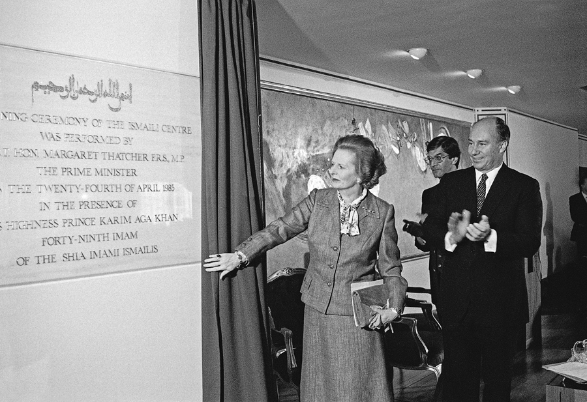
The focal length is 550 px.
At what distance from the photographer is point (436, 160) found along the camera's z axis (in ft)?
13.0

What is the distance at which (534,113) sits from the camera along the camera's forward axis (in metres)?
8.95

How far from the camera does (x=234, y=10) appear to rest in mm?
2959

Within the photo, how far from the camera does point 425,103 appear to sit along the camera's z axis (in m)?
6.98

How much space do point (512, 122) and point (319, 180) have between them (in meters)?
4.64

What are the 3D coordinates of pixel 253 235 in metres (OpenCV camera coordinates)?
(-0.20, 0.18, 2.79)

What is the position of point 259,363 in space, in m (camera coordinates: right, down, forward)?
(-0.18, 0.87, 2.94)

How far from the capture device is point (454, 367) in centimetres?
284

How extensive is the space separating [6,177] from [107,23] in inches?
33.1

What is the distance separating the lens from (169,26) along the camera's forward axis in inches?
109

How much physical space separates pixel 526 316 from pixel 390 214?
2.86 ft

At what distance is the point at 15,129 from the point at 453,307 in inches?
85.5

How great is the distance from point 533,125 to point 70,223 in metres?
8.56

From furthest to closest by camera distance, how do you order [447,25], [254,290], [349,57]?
1. [349,57]
2. [447,25]
3. [254,290]

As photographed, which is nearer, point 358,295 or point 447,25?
point 358,295

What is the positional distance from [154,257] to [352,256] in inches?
37.8

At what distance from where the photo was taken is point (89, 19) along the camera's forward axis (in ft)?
7.98

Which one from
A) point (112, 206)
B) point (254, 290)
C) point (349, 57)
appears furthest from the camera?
point (349, 57)

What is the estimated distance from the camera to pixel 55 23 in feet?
7.64

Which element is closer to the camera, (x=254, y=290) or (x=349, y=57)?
(x=254, y=290)

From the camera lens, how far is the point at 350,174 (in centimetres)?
273

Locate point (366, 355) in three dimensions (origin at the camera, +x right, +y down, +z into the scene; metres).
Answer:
(0.35, 0.74, 2.63)

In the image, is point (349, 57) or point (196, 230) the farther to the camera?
point (349, 57)
